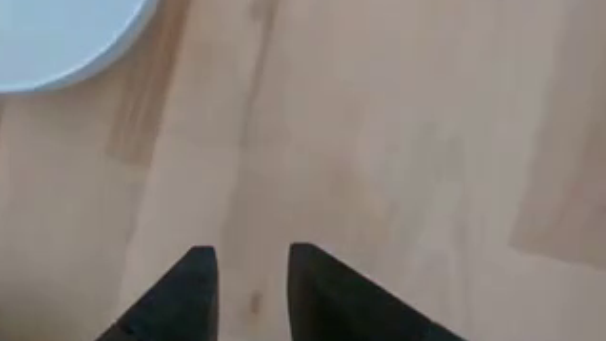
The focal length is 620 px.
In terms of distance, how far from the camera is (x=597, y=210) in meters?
0.322

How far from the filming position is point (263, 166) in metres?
0.326

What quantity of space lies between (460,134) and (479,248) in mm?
57

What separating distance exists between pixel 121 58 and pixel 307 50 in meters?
0.103

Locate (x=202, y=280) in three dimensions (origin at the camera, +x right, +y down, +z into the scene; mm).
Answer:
(-15, 16, 87)

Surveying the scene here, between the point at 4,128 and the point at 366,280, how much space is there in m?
0.302

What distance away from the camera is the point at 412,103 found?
32.8 cm

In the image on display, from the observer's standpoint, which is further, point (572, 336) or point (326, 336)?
point (572, 336)

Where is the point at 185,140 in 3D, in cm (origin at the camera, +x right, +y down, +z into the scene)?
(-6.4, -1.6, 32.8)

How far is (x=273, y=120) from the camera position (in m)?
0.328

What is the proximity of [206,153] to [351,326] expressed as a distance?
259 millimetres

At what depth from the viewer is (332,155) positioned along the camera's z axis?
0.326 m

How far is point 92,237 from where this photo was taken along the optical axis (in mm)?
324

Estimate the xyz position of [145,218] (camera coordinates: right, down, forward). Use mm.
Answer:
(-86, 26, 325)

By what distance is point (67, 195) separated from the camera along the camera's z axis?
32.6 centimetres

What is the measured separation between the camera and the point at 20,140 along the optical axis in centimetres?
33.0

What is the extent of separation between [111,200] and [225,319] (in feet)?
0.291

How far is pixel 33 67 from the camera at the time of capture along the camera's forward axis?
304 millimetres

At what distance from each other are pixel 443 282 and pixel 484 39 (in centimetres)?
12.4

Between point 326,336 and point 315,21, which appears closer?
point 326,336
